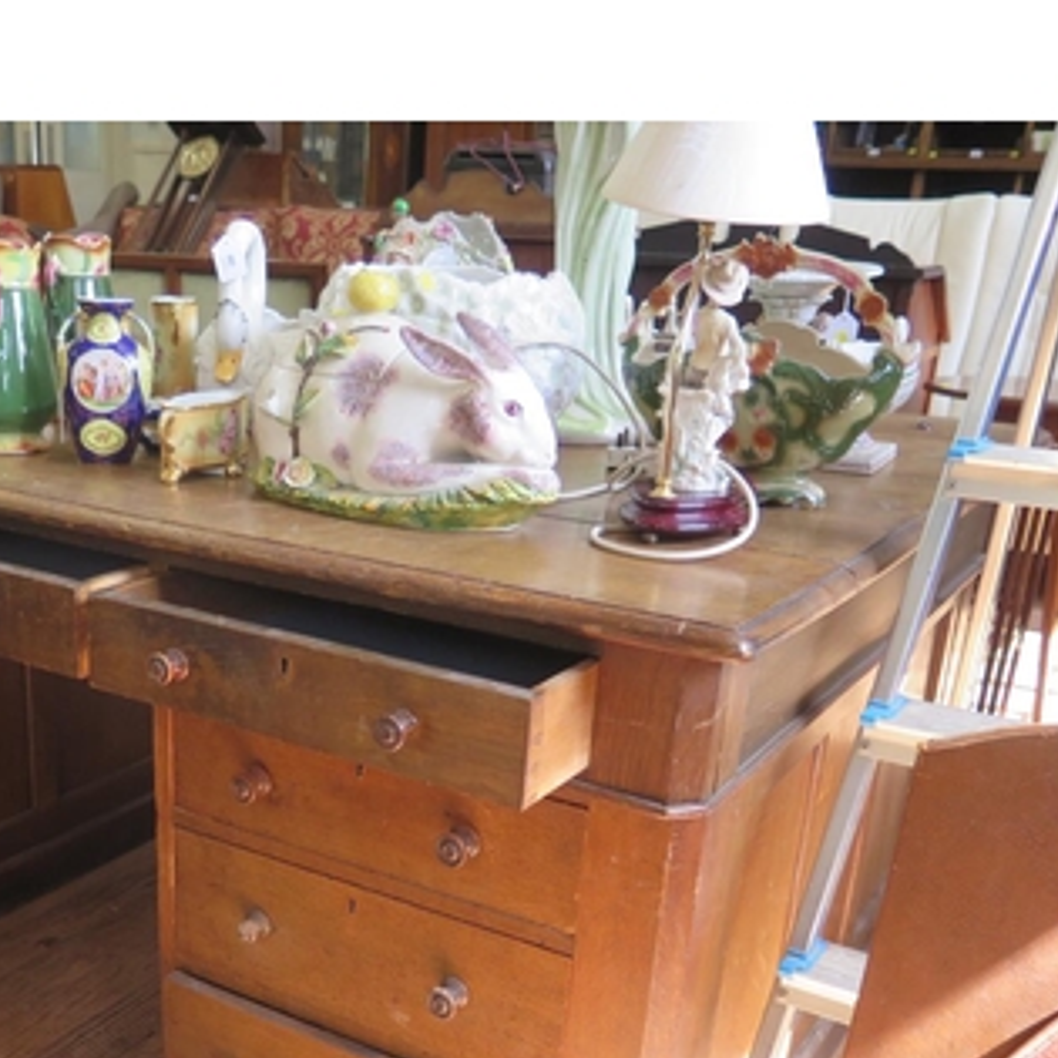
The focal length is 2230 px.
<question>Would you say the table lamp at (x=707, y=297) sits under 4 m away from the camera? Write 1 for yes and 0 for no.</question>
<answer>1</answer>
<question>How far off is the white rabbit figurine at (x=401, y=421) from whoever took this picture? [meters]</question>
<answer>2.638 m</answer>
